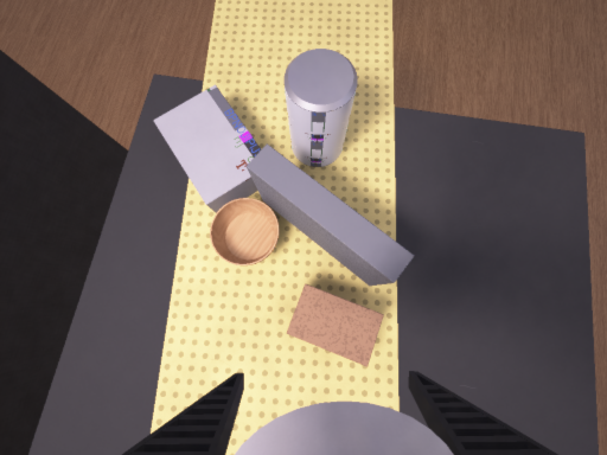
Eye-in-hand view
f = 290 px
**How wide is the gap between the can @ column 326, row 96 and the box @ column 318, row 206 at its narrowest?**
approx. 39 mm

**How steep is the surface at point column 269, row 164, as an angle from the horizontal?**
approx. 0 degrees

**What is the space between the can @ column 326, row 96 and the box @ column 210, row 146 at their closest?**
approx. 37 mm

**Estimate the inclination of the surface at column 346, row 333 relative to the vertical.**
approx. 90 degrees

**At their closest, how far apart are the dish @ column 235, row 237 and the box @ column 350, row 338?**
approx. 50 mm

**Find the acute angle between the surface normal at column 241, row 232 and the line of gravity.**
approx. 0 degrees

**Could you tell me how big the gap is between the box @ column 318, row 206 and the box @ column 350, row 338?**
approx. 25 mm

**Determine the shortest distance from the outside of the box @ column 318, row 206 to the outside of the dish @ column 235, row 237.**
approx. 6 mm

